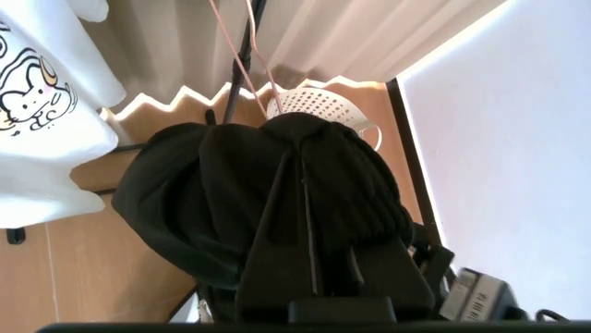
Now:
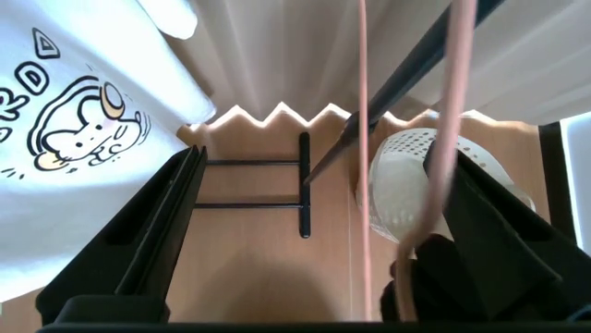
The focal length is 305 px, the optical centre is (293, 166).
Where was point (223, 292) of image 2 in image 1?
[160, 262]
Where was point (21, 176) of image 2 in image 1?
out of view
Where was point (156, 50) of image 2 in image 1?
[74, 32]
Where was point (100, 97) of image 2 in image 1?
[40, 66]
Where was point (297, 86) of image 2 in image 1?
[195, 66]
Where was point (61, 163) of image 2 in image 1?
[10, 123]
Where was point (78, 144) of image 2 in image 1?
[24, 106]
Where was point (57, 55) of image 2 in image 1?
[8, 29]
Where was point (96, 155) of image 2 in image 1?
[36, 119]
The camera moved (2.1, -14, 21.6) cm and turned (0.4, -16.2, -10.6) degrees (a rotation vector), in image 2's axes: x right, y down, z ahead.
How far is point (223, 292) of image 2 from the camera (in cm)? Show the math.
Match in image 1: (160, 262)
Lens distortion: small
Corrected for the turn = (160, 262) rotated by (-0.4, 16.2, 10.6) degrees = (239, 240)
Shift in y = 240 - 292 = -52 px
Pixels from centre = 240 - 166 = 74 px
Depth = (focal length * move down - pixels from centre * move ahead) / shift = (305 * (-14) - 74 * 21.6) / (-52) = (-4270 - 1598.4) / (-52) = -5868.4 / (-52) = 112.9 cm
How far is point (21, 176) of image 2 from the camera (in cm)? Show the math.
Match in image 1: out of view, so can't triangulate
Depth: about 38.9 cm
